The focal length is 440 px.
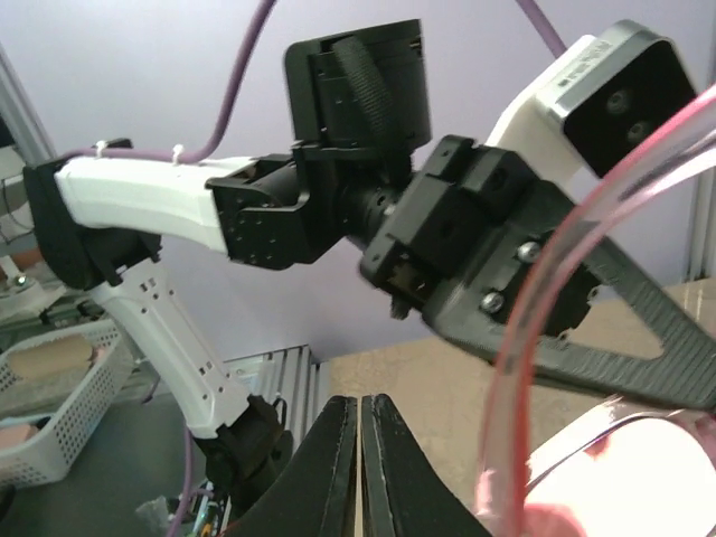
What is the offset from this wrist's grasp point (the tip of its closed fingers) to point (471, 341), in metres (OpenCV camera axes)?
(0.037, -0.008, 0.050)

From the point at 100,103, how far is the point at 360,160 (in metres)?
0.574

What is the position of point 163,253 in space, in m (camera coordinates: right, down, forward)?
(-0.330, -0.022, 0.742)

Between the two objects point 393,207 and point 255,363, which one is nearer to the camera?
point 393,207

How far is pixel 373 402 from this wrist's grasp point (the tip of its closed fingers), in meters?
0.010

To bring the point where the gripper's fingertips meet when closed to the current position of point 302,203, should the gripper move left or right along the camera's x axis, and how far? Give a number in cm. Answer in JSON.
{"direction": "left", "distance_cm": 3.2}

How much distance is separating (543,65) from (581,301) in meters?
0.595

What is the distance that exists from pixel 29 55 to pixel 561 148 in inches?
28.56

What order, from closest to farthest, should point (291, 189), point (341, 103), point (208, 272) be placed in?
point (341, 103), point (291, 189), point (208, 272)

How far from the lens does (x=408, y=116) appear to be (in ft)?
0.695

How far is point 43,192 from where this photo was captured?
354mm

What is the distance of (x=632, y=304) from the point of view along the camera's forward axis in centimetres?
12.3

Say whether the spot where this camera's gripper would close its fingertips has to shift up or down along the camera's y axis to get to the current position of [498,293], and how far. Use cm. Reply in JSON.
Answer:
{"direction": "up", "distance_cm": 2.4}

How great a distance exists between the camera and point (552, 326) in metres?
0.162

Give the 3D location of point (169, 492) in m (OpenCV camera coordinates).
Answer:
(-0.257, 0.309, 0.591)

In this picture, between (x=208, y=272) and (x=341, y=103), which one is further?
(x=208, y=272)

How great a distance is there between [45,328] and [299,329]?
0.789 meters

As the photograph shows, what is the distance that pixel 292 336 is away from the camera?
2.711 feet

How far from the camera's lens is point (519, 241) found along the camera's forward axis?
149mm

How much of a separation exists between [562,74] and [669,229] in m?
0.766

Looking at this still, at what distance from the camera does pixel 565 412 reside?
56.9 cm

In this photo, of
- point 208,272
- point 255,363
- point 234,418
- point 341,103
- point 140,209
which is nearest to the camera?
point 341,103

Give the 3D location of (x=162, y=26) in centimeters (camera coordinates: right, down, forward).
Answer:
(-26.6, -32.7, 59.0)

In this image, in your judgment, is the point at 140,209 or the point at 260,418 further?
the point at 260,418

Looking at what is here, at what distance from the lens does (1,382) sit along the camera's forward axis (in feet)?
2.626

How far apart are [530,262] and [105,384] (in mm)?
830

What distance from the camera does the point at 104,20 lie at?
583mm
